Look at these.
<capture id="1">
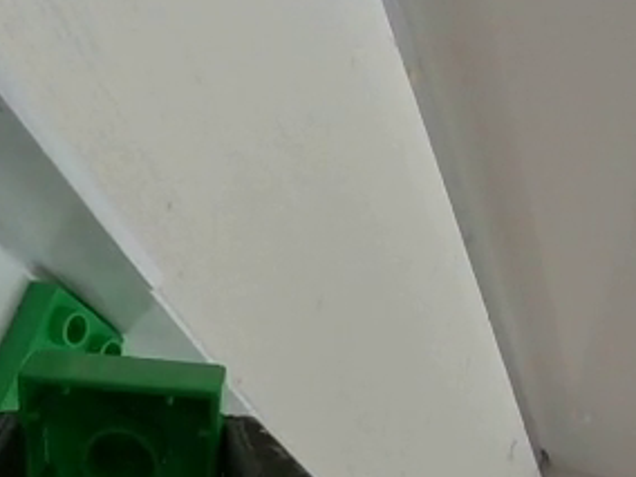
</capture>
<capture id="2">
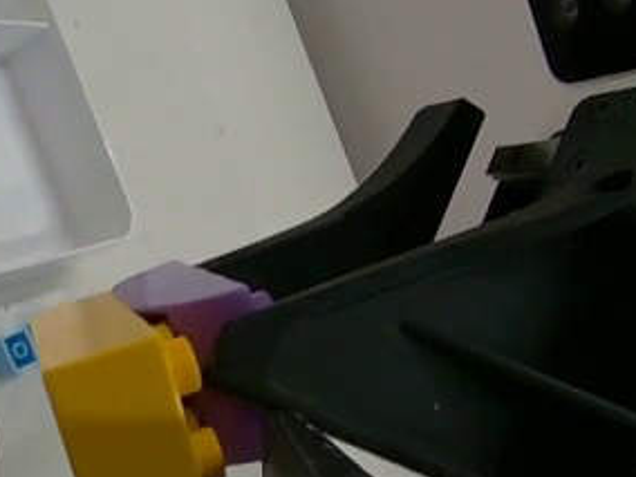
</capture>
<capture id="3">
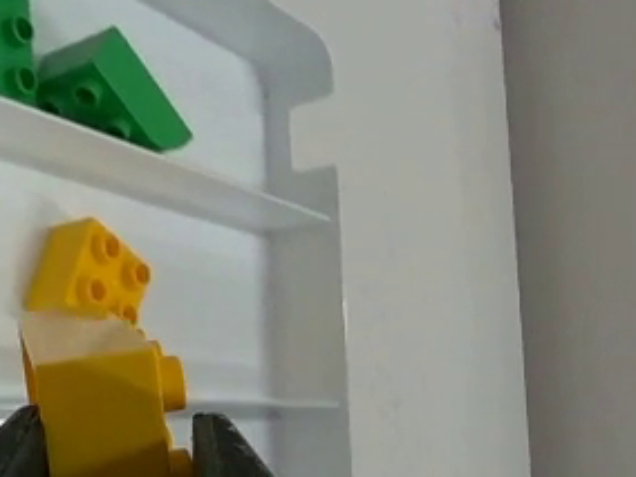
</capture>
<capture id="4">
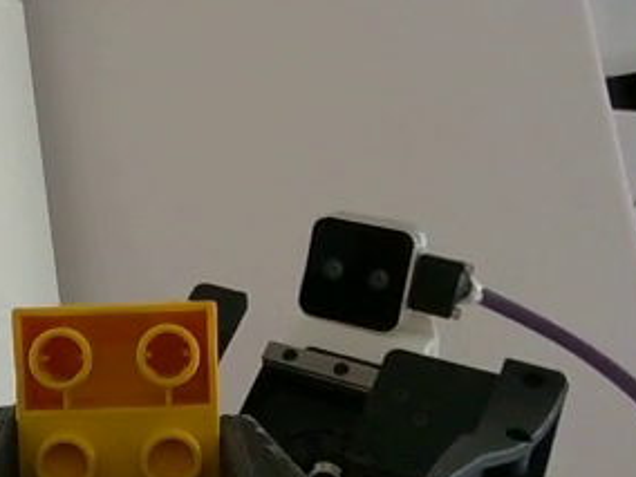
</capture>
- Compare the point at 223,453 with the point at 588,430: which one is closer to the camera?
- The point at 223,453.
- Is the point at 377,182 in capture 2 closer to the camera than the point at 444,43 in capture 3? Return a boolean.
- True
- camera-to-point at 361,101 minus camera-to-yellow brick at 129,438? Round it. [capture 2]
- 61cm.
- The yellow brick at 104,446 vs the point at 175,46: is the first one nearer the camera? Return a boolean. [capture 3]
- True
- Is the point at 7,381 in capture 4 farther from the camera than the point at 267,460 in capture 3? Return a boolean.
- True
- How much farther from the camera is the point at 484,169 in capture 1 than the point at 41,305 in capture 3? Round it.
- 21cm.
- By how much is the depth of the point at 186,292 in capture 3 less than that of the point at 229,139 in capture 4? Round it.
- 54cm.
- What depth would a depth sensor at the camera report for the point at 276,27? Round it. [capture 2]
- 68cm.
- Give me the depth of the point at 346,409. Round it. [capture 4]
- 33cm.
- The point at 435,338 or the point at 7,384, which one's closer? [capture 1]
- The point at 7,384.
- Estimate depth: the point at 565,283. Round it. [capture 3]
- 73cm.
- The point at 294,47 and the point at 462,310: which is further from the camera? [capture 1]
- The point at 462,310.
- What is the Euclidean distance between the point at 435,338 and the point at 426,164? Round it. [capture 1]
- 9cm.
